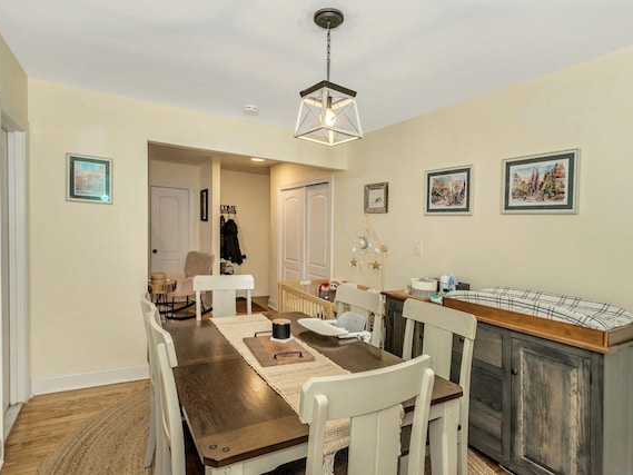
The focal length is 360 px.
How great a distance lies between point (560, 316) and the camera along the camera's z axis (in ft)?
6.12

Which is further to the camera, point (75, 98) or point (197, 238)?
point (197, 238)

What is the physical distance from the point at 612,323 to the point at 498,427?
2.71 feet

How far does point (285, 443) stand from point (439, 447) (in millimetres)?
674

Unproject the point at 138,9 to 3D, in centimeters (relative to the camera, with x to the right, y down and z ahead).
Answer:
(-85, -108, 172)

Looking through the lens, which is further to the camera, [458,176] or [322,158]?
[322,158]

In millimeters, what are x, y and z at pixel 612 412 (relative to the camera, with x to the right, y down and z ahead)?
(1376, 813, 1712)

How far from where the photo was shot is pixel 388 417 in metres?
0.97

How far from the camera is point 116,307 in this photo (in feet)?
9.91

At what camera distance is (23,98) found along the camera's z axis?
2540mm

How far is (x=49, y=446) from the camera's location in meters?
2.14

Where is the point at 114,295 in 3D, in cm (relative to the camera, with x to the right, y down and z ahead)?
(-168, 48, 301)

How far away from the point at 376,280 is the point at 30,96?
3.28 metres

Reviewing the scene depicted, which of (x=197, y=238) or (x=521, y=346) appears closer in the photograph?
(x=521, y=346)

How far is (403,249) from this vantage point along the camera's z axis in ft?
11.3

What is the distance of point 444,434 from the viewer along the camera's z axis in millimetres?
1338

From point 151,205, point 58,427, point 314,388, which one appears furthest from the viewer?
point 151,205

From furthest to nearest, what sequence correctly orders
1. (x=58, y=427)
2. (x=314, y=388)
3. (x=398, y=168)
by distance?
(x=398, y=168), (x=58, y=427), (x=314, y=388)

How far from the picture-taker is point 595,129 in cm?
211

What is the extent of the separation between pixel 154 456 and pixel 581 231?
9.12ft

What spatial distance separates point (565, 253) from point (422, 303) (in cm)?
105

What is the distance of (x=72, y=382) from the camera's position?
286 centimetres

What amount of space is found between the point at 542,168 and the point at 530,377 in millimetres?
1293
